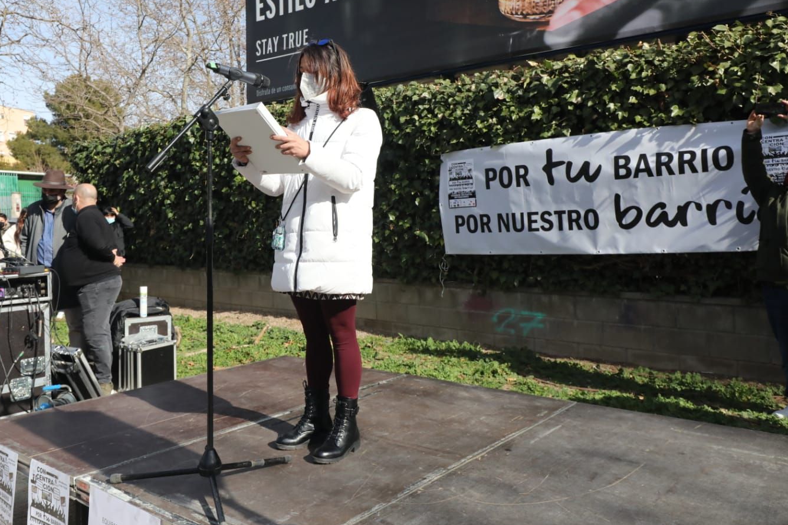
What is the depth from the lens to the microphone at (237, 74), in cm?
277.0
